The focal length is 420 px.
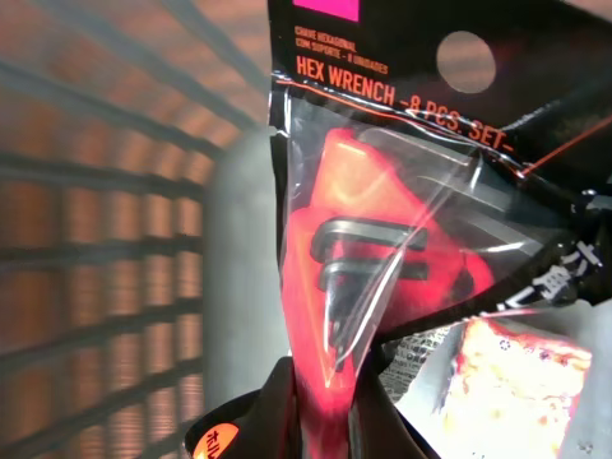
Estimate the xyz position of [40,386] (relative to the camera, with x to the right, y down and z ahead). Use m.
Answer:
(-0.105, 0.062, 0.167)

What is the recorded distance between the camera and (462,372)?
0.19 m

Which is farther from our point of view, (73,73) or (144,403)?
(144,403)

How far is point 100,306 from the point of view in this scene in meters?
0.19

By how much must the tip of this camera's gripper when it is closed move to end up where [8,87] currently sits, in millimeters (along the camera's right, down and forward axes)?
(-98, -79, 40)

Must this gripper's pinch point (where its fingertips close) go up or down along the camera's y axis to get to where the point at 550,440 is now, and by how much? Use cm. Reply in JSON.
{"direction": "down", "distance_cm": 6.1}

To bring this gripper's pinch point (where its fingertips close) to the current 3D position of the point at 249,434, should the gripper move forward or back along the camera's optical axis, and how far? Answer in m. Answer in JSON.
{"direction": "back", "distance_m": 0.033}

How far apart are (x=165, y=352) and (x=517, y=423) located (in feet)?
0.59

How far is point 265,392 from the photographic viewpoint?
75mm

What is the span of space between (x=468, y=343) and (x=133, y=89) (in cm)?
18.4

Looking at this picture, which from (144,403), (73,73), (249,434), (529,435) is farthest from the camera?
(144,403)

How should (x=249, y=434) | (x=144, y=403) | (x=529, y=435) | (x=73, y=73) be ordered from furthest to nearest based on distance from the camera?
(x=144, y=403)
(x=529, y=435)
(x=73, y=73)
(x=249, y=434)

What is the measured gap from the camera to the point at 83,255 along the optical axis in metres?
0.19

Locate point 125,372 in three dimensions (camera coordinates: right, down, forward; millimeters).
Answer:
(-87, 70, 203)

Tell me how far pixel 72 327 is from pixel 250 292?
0.10 m

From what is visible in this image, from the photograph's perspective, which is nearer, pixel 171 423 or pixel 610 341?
pixel 610 341

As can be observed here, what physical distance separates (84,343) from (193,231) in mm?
82

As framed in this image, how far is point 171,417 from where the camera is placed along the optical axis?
0.751 feet

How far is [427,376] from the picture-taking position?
0.23 metres

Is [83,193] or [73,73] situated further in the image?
[83,193]

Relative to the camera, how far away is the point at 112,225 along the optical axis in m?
0.20

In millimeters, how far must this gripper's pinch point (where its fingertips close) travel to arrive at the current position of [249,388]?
185

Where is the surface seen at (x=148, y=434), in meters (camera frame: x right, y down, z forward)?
(-0.080, 0.105, 0.213)

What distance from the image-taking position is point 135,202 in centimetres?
20.5

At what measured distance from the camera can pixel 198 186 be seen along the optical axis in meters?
0.24

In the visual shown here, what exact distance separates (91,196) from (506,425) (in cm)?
21.2

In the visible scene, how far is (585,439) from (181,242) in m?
0.23
